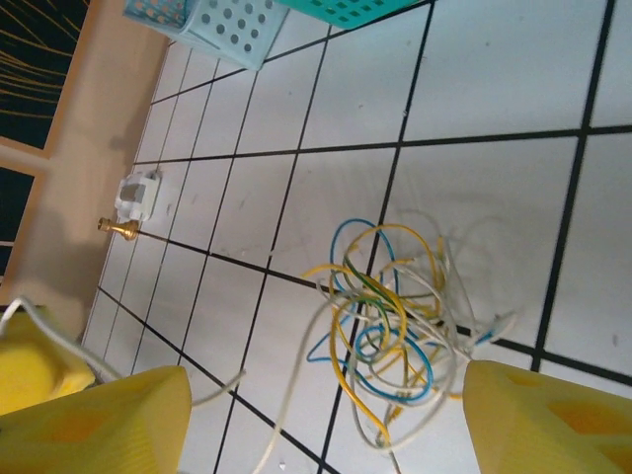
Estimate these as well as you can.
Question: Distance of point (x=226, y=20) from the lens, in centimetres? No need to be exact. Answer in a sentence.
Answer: Point (x=226, y=20) sits 35 cm from the camera.

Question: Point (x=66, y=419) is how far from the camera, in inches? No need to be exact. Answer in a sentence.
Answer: The estimated depth of point (x=66, y=419) from the camera is 3 in.

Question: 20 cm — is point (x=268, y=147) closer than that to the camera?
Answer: no

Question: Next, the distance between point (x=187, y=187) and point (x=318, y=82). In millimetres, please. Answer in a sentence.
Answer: Between point (x=187, y=187) and point (x=318, y=82), the distance is 212 mm.

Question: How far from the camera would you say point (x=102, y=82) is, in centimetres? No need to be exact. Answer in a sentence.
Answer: The range from the camera to point (x=102, y=82) is 64 cm.

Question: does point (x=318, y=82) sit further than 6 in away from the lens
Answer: yes

